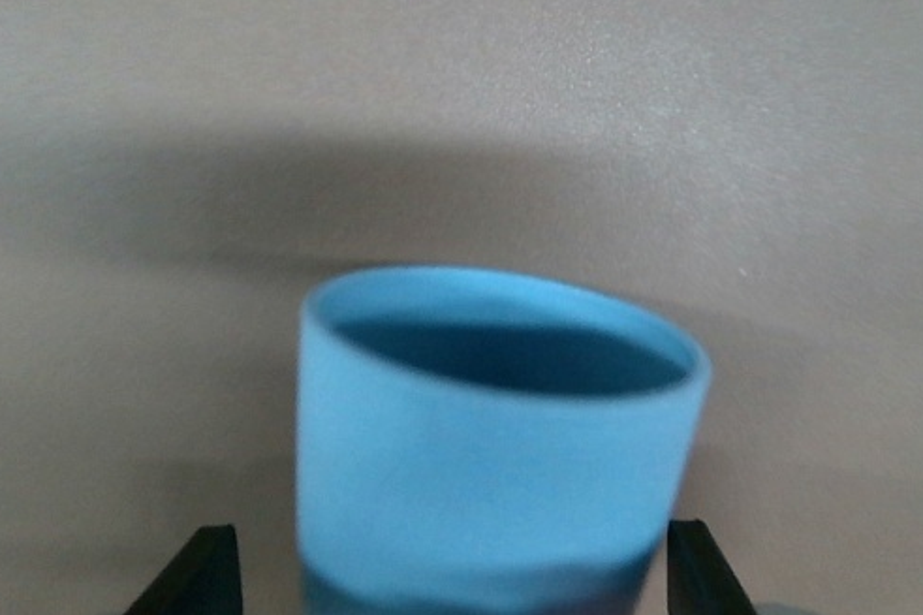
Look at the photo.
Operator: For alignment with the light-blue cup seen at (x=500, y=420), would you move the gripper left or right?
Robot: right
